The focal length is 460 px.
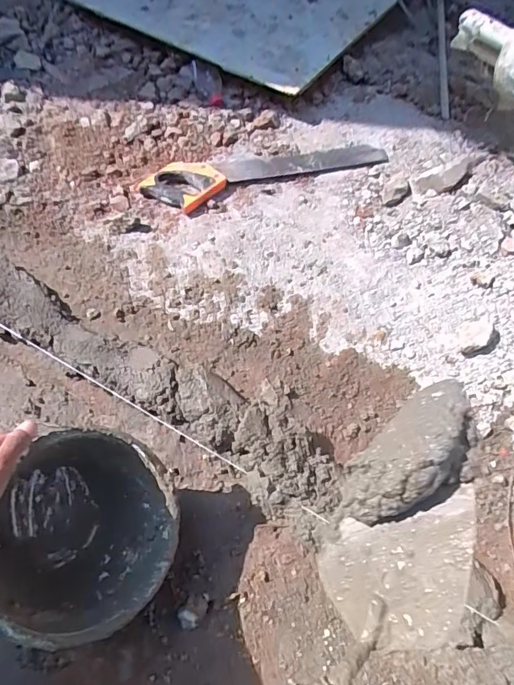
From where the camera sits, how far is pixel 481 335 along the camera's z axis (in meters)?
0.87

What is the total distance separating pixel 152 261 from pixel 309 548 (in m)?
0.60

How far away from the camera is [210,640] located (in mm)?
634

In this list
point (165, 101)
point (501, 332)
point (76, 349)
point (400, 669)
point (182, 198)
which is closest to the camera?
point (400, 669)

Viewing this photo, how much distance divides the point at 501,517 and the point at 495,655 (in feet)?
0.70

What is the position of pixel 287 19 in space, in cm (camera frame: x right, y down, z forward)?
(7.2, -77.4, 121.2)

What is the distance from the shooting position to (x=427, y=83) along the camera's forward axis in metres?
1.24

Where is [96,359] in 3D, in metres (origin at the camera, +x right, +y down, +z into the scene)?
(-0.272, 0.033, 0.779)

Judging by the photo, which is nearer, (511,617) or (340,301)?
(511,617)

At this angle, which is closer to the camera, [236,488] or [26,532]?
[26,532]

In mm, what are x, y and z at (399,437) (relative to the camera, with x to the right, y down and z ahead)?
(83, 56, 265)

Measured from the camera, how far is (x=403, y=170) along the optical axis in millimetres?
1058

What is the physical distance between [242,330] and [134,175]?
43.7 cm

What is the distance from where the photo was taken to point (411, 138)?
1.12 m

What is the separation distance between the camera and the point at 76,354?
0.78 meters

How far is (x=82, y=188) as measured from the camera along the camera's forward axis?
999mm

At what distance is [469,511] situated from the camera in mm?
253

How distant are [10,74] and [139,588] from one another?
113.5 cm

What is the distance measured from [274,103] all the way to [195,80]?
7.30 inches

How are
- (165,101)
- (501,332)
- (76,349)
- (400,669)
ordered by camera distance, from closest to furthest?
1. (400,669)
2. (76,349)
3. (501,332)
4. (165,101)

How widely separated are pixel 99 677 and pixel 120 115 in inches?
42.95

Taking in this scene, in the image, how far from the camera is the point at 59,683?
0.59 meters

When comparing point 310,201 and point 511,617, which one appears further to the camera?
point 310,201
